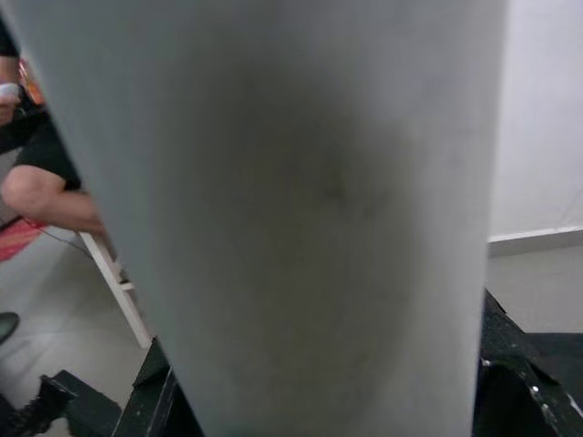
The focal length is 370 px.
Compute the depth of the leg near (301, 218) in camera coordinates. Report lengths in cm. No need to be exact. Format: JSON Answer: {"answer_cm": 5}
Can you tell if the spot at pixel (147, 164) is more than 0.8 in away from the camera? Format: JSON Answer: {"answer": true}
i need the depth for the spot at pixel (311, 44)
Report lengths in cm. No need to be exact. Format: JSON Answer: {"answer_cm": 4}
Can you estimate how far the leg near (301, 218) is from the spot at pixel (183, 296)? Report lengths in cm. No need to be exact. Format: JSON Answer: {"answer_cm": 2}
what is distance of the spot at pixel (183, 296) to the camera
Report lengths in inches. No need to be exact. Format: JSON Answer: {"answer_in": 2}
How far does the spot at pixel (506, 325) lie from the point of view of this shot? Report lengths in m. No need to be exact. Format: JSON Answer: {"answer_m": 0.07}
